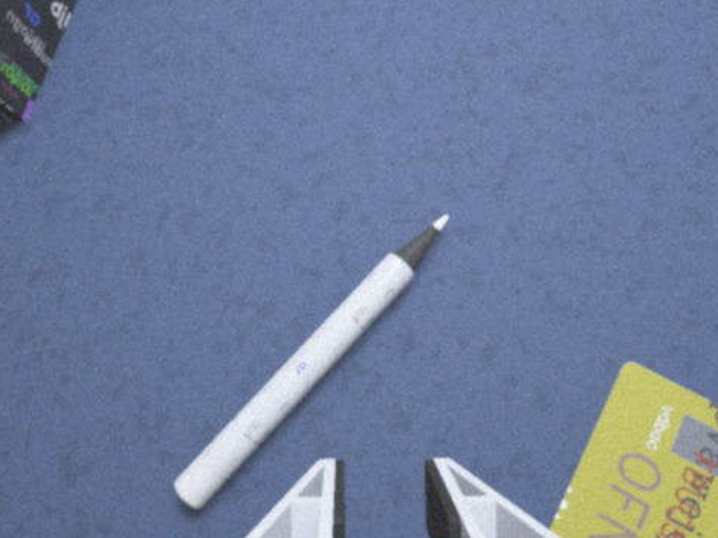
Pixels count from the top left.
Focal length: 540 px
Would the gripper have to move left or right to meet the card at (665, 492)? Right, that's it.
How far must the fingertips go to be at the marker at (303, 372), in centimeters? That's about 7.2 cm.
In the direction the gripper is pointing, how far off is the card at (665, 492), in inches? Approx. 2.0 in.
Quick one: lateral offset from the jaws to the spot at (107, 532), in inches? Approximately 4.0 in left.
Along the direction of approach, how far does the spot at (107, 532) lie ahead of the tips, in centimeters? About 6.7 cm, forward only.
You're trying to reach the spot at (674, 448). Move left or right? Right, judging by the image.
